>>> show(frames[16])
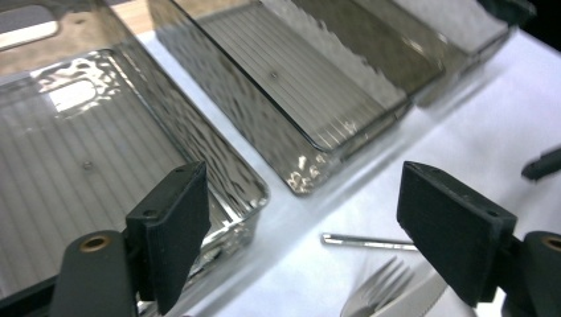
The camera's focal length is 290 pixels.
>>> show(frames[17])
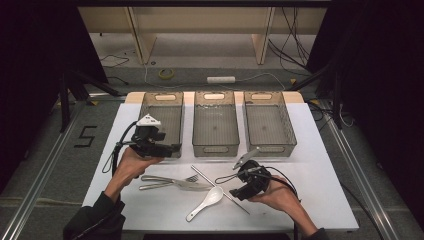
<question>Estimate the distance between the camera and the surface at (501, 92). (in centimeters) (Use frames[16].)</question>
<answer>36.0 cm.</answer>
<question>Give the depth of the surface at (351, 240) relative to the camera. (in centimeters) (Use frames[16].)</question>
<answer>Somewhere near 23.1 cm.</answer>
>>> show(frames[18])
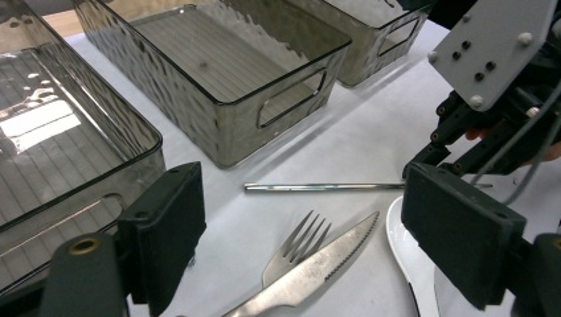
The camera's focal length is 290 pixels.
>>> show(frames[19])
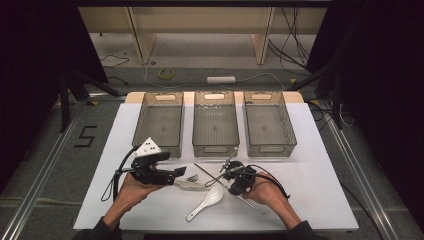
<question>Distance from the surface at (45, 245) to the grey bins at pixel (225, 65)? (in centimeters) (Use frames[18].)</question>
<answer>About 23.8 cm.</answer>
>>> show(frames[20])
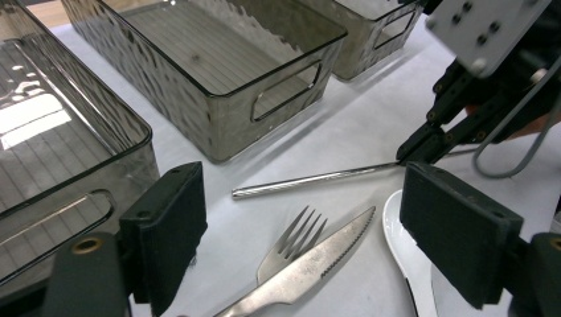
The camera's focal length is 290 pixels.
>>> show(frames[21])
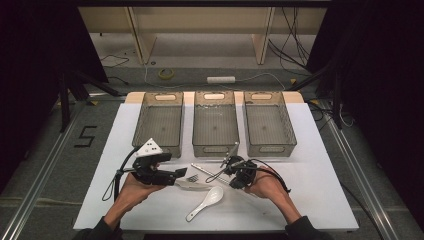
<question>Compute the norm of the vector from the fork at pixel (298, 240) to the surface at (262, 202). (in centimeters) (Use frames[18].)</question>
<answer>~4.3 cm</answer>
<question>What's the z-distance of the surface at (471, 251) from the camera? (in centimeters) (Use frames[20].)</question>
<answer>The surface at (471, 251) sits about 7.0 cm away.</answer>
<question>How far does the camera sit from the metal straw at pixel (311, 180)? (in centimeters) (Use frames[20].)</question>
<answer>Maybe 24.4 cm.</answer>
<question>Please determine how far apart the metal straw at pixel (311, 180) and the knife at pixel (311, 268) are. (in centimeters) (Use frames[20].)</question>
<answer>Somewhere around 7.9 cm.</answer>
